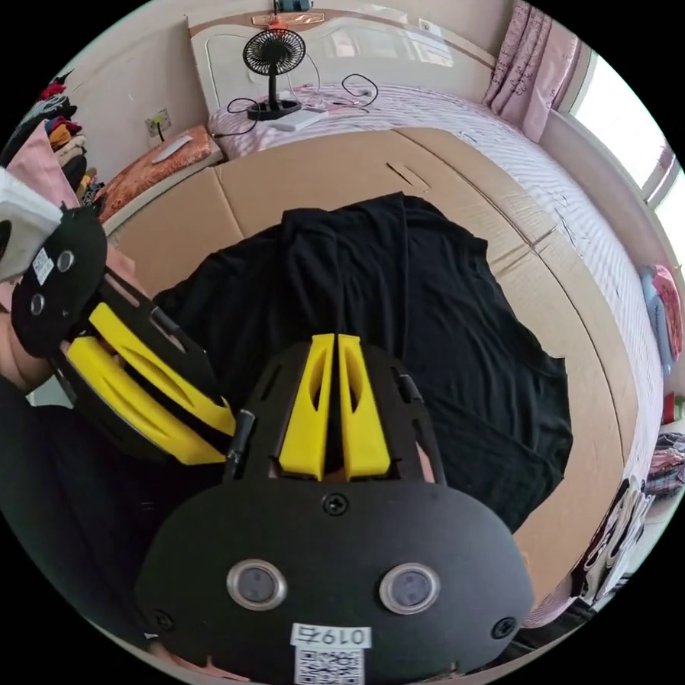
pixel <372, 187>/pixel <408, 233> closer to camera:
Pixel <408, 233>
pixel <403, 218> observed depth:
254 mm
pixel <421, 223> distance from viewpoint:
259 mm
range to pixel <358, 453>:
62 mm
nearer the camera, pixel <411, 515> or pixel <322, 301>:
Pixel <411, 515>
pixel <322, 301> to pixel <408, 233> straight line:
154 mm
